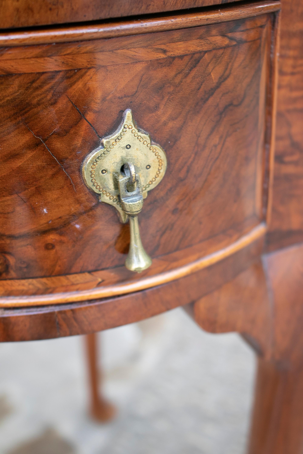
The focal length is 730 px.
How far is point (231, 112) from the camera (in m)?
0.399
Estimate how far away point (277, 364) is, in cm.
53.5
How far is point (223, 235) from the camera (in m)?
0.441
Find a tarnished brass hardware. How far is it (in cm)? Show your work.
Position in the image: (126, 177)
Edge pixels: (124, 111), (134, 269)
Size in pixels = √((134 - 124)² + (269 - 111)²) = 158 px
True size ≈ 8.3 cm
Depth = focal length · true size / size in pixels = 730 · 8.3 / 158 = 38.3 cm
